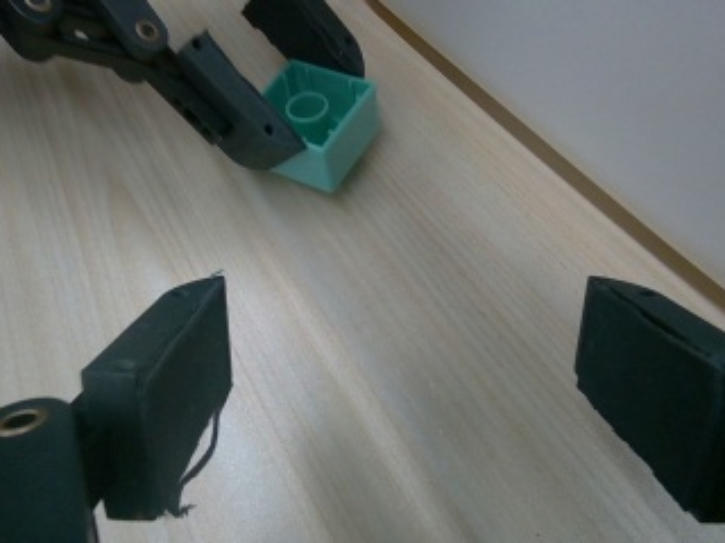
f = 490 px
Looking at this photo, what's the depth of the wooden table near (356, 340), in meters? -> I'd estimate 0.142 m.
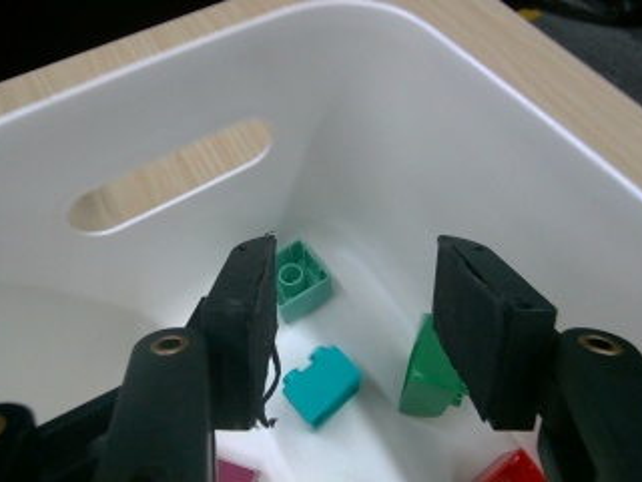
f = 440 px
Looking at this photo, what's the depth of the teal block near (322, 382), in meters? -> I'd estimate 0.196 m.
